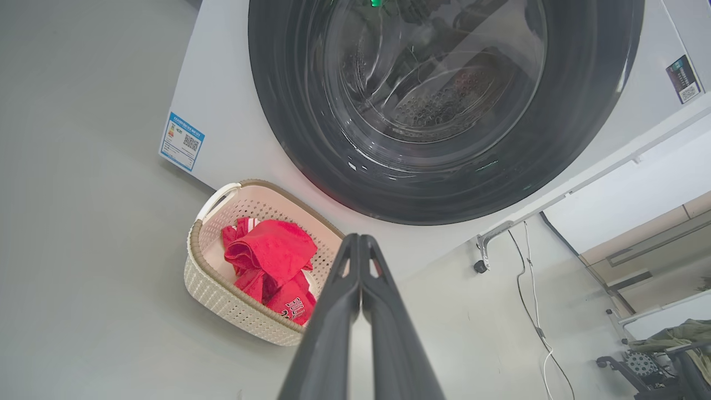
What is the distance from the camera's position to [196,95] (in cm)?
43.0

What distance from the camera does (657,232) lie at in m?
2.491

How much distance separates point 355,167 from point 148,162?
0.423m

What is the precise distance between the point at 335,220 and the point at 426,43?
0.345 m

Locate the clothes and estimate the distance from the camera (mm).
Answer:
(272, 249), 432 mm

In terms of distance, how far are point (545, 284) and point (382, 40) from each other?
1.935 m

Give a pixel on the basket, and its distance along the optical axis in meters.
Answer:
(222, 300), 0.349 meters

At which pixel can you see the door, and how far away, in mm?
(289,134), 410 mm

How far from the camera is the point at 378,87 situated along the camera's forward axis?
43.1cm

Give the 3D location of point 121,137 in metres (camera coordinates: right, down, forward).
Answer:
(-0.467, -0.120, 0.518)

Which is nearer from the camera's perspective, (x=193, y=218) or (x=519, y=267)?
(x=193, y=218)

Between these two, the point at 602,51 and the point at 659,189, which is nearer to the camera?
the point at 602,51

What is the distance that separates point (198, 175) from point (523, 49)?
58.1 centimetres

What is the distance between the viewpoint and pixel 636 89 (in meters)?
0.327

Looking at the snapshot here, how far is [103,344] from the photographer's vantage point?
332 millimetres

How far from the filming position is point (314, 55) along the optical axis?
37.7cm

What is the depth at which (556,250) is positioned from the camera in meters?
2.512

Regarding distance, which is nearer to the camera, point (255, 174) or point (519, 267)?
point (255, 174)

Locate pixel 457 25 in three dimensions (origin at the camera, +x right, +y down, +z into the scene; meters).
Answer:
(0.136, -0.233, 0.359)

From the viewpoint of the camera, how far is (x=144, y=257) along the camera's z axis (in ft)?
1.389
